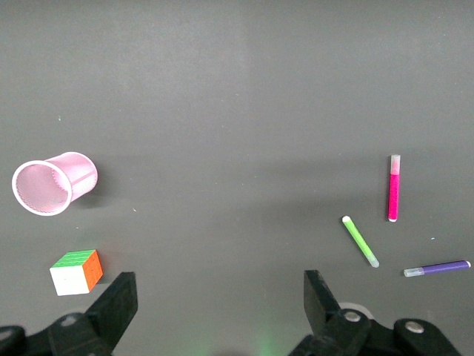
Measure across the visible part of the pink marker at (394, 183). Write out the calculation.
Physical size ≈ 13.0 cm
Edge pixels: (392, 221), (396, 154)
Apparent size = √((396 - 392)² + (221 - 154)²) = 67 px
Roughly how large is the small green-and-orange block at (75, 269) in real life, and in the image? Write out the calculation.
Physical size ≈ 8.7 cm
Edge pixels: (70, 251), (82, 293)
Apparent size = √((82 - 70)² + (293 - 251)²) = 44 px
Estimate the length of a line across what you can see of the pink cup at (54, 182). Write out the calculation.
Physical size ≈ 8.4 cm
Edge pixels: (49, 159), (62, 210)
Apparent size = √((62 - 49)² + (210 - 159)²) = 53 px
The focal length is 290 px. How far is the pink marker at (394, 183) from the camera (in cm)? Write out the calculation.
Depth = focal length · physical size / apparent size = 290 · 13.0 / 67 = 56.3 cm
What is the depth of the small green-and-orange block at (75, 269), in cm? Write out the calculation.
Depth = focal length · physical size / apparent size = 290 · 8.7 / 44 = 57.3 cm
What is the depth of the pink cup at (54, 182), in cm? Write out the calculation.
Depth = focal length · physical size / apparent size = 290 · 8.4 / 53 = 46.0 cm
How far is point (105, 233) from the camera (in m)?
0.569
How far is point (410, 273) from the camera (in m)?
0.593
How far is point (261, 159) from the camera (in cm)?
53.0
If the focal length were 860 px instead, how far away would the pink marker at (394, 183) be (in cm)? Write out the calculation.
Depth = focal length · physical size / apparent size = 860 · 13.0 / 67 = 166.9 cm
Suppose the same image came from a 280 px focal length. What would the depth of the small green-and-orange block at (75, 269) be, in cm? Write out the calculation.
Depth = focal length · physical size / apparent size = 280 · 8.7 / 44 = 55.4 cm
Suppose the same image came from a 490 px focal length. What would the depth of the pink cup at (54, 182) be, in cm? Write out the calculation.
Depth = focal length · physical size / apparent size = 490 · 8.4 / 53 = 77.7 cm
